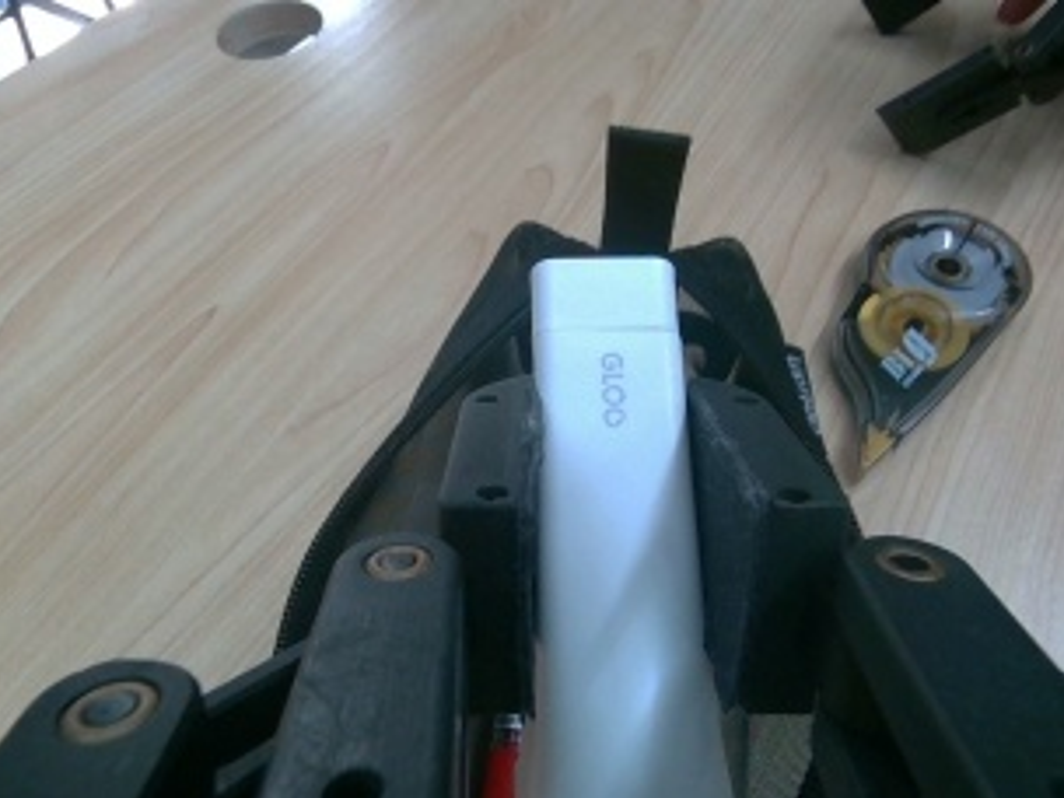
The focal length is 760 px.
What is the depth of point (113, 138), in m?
0.316
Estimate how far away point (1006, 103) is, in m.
0.254
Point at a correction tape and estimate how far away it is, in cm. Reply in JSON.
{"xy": [943, 267], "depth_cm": 23.3}
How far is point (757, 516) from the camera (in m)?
0.076
